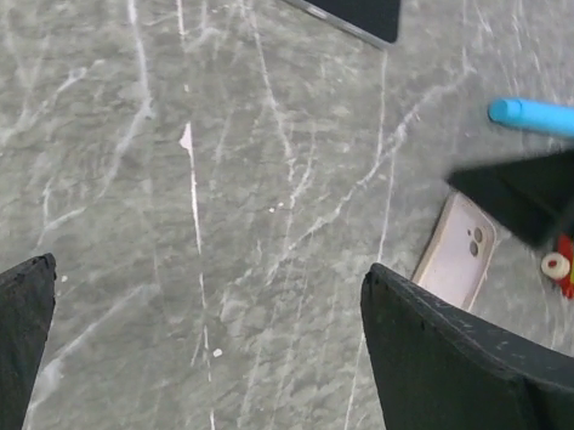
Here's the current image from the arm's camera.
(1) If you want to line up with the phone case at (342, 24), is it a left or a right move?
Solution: right
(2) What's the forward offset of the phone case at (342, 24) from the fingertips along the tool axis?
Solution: 35.7 centimeters
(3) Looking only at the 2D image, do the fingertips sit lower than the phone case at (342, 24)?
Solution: yes
